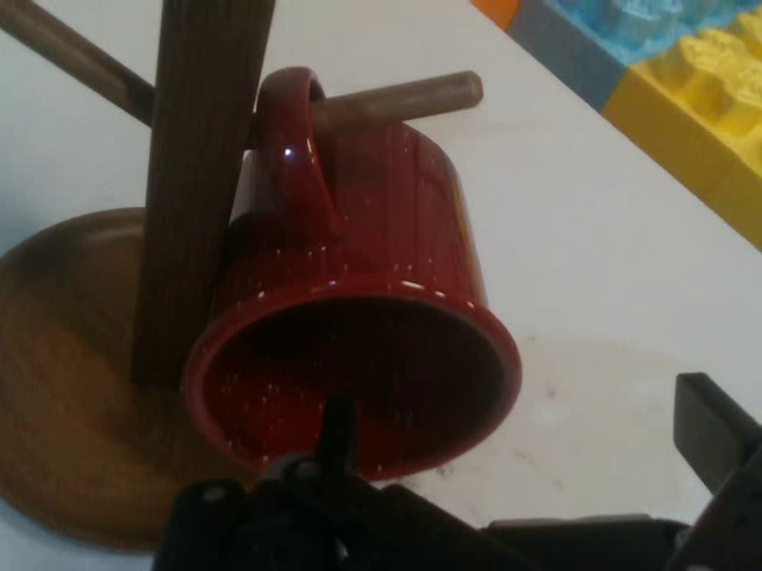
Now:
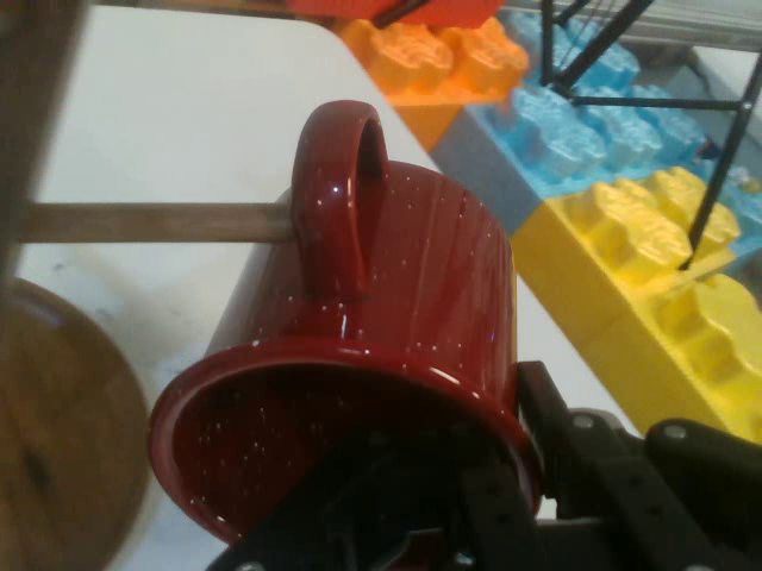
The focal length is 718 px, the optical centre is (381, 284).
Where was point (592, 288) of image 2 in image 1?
[693, 147]
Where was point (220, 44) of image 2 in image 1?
out of view
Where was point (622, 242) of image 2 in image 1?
[718, 93]
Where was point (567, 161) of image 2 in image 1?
[645, 22]
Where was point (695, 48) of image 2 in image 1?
out of view
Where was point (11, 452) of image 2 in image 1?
hidden
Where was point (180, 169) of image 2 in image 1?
hidden
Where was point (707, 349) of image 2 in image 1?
out of view
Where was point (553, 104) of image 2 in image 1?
out of view
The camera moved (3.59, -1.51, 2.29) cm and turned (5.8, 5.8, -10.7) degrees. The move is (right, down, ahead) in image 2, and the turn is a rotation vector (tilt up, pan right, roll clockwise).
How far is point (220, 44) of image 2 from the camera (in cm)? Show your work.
In image 1: out of view, so can't triangulate
Depth: about 51.4 cm
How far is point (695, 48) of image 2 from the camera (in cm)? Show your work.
In image 1: out of view, so can't triangulate
Depth: about 121.8 cm
